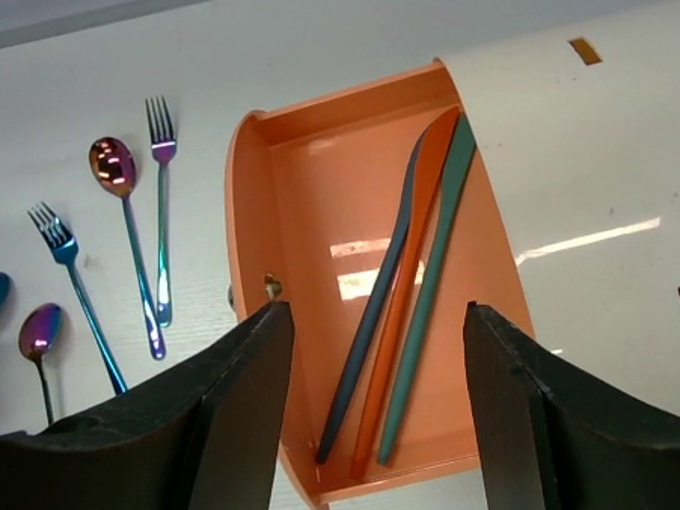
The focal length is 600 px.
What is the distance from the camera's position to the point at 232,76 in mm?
560

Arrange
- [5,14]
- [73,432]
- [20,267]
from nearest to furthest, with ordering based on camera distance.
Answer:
[73,432], [20,267], [5,14]

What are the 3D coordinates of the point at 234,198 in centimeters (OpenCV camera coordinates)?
(-4.4, -2.4, 25.0)

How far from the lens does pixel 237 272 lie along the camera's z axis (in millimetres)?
236

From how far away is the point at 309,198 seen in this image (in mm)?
316

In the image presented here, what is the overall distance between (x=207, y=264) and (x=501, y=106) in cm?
33.9

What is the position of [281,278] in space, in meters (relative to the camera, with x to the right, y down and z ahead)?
(-0.028, 0.011, 0.294)

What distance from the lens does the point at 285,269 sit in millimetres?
303

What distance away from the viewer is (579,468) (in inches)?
2.44

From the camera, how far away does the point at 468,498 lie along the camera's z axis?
41.7 cm

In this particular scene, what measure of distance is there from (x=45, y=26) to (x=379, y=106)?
1.596 ft

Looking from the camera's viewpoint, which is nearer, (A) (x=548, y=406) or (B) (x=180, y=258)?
(A) (x=548, y=406)

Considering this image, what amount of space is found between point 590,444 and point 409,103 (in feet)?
0.887

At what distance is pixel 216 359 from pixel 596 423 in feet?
0.203

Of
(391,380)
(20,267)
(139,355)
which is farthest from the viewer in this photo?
(20,267)

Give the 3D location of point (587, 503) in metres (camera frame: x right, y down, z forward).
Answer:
(0.026, 0.026, 0.061)

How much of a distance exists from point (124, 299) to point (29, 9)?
33.9 centimetres

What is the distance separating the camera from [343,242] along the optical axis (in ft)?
1.002

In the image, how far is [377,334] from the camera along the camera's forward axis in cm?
28.9

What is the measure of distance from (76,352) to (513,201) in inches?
16.83

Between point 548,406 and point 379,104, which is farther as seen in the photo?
point 379,104

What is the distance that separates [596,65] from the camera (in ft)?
0.751

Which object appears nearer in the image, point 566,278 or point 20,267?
point 566,278
